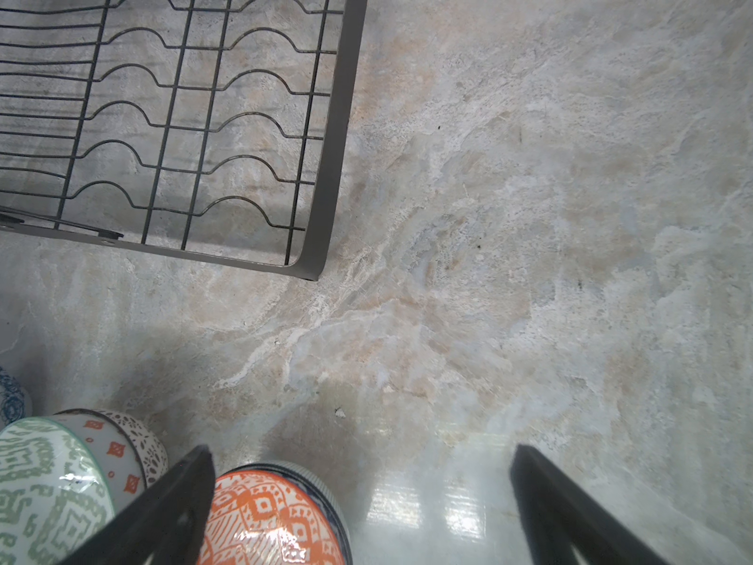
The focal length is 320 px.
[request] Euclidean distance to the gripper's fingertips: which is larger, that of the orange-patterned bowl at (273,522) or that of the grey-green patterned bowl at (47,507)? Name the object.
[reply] The grey-green patterned bowl.
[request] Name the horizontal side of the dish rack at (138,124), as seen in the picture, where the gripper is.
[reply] Right.
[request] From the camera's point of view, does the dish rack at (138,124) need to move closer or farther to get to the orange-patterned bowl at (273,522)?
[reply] Closer.
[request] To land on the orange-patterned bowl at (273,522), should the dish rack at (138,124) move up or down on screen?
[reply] Down.
